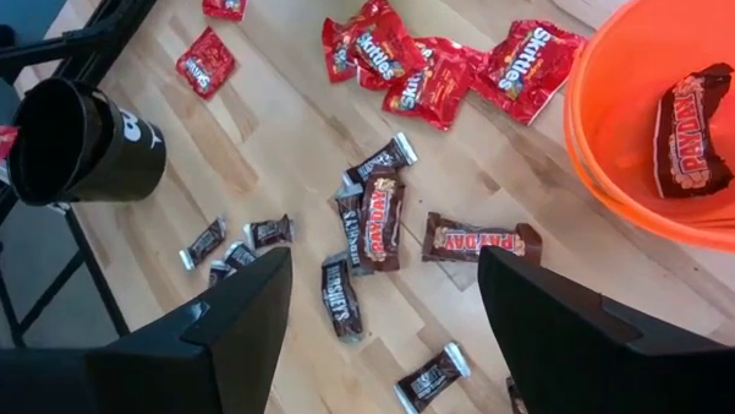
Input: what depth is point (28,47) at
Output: Depth: 0.499 m.
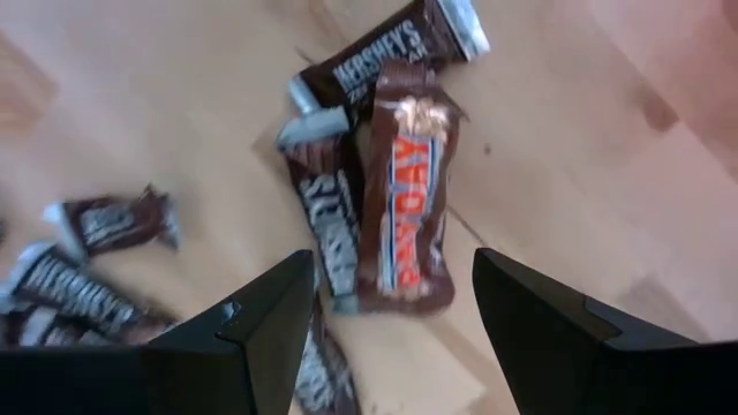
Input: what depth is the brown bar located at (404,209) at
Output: Depth: 0.129 m.
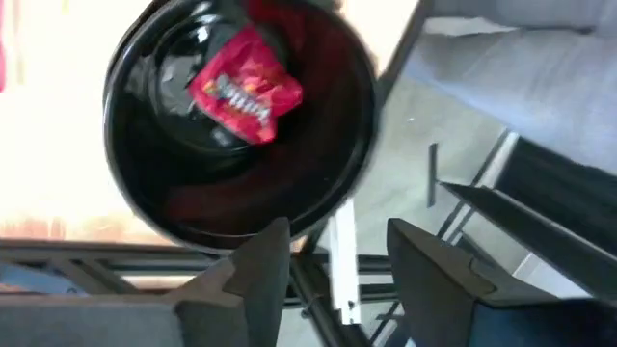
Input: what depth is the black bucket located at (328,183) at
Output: Depth: 0.211 m.
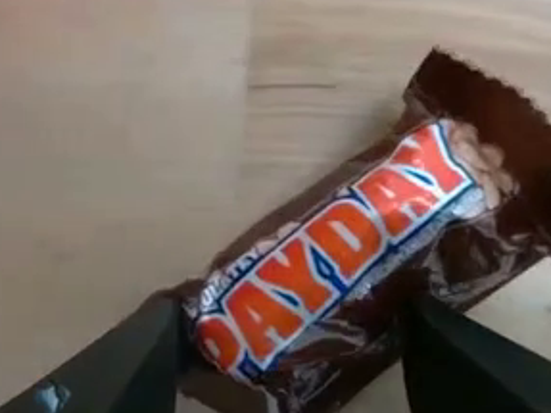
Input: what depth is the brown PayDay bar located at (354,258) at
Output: Depth: 0.099 m.
